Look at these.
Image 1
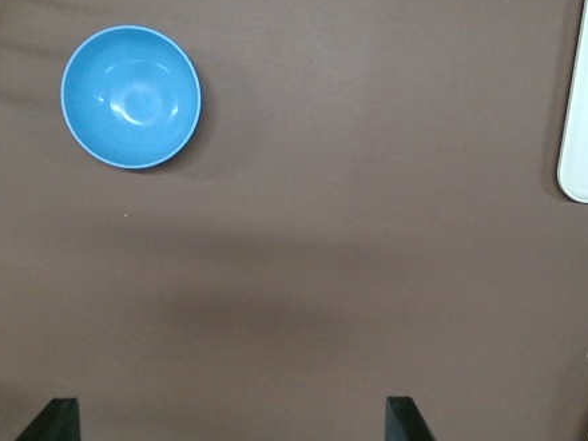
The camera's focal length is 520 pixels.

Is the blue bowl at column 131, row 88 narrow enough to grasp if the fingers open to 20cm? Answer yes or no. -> Yes.
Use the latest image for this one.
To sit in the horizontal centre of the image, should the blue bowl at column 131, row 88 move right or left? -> Right.
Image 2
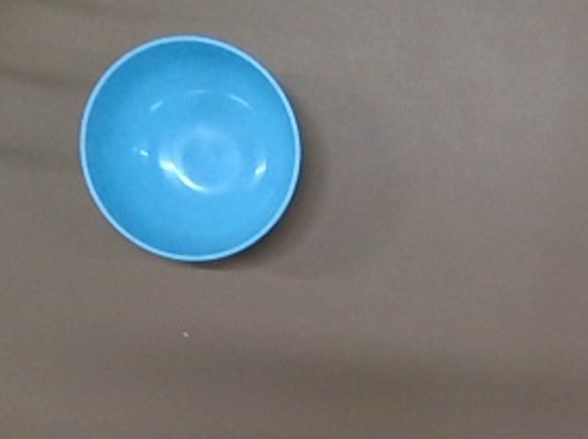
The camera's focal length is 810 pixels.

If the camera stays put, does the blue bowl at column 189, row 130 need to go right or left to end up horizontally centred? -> Right.
